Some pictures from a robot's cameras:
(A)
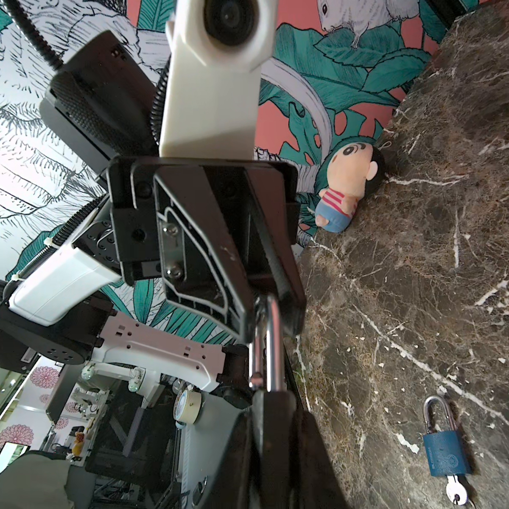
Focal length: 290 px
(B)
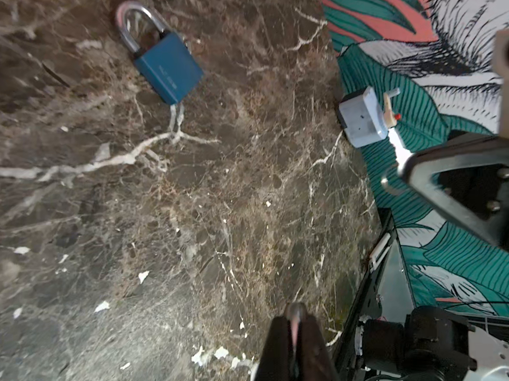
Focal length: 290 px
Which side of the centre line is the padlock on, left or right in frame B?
Left.
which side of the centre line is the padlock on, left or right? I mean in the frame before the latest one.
Right.
